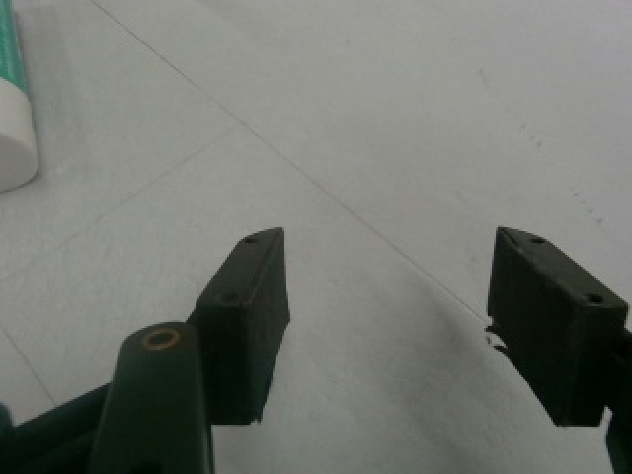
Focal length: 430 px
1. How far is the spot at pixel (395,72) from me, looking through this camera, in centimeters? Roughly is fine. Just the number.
17
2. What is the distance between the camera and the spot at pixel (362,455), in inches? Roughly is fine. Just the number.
4
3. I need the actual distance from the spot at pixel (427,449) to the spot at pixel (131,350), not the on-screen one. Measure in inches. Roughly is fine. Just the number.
3
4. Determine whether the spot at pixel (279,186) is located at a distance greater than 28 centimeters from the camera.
No
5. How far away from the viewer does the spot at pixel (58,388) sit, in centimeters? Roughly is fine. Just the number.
11
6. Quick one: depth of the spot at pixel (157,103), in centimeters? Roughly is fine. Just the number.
16
